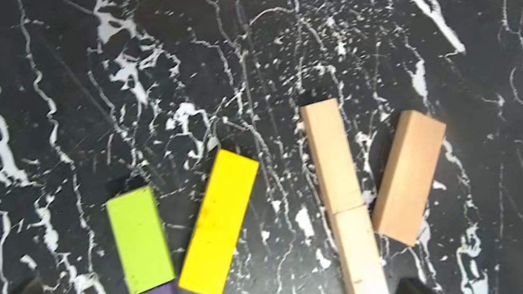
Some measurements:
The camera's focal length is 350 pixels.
What's the as-the-crow-flies distance from the tan block at (407, 180) to the lime green block at (137, 227)? Roughly is fine. Answer: About 0.20 m
Please report the distance between the lens and the tan block at (407, 180). Roughly is fine. Answer: About 0.26 m
For my lab report, what is the width of the tan block at (407, 180)? Roughly is fine. Answer: About 0.04 m
Give me the depth of the lime green block at (137, 227). Roughly is fine. Answer: About 0.24 m
How much is the width of the lime green block at (137, 227)? Roughly is fine. Answer: About 0.03 m
